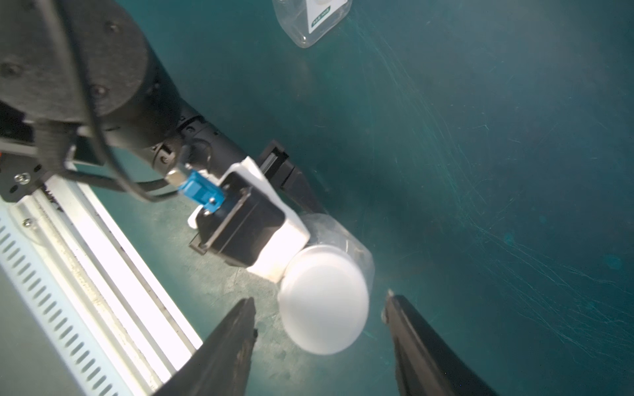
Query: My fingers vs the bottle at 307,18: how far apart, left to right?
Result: 0.014 m to the left.
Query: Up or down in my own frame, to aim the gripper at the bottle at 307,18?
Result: Up.
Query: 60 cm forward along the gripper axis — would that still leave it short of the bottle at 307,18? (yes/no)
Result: No.
